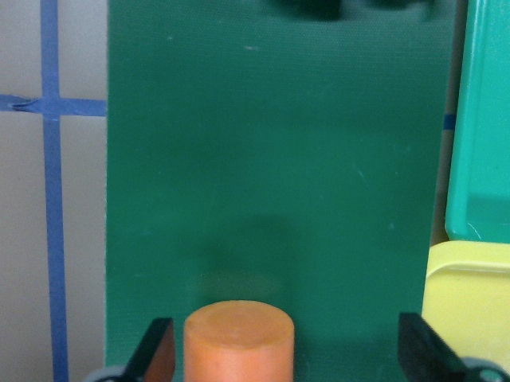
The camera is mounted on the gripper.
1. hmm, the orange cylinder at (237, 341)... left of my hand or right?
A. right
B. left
B
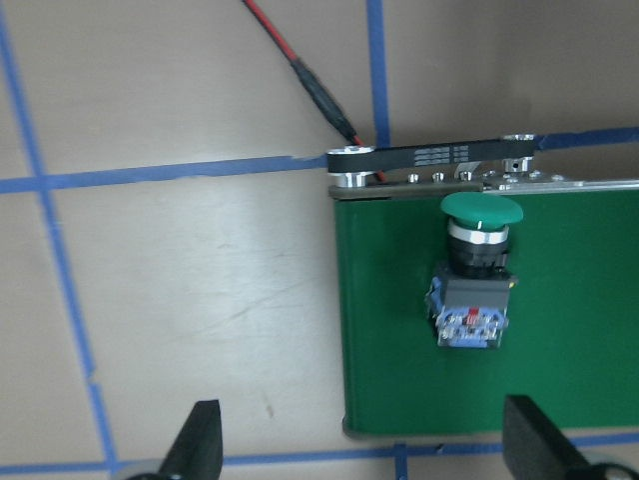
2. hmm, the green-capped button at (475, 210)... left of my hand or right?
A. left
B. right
B
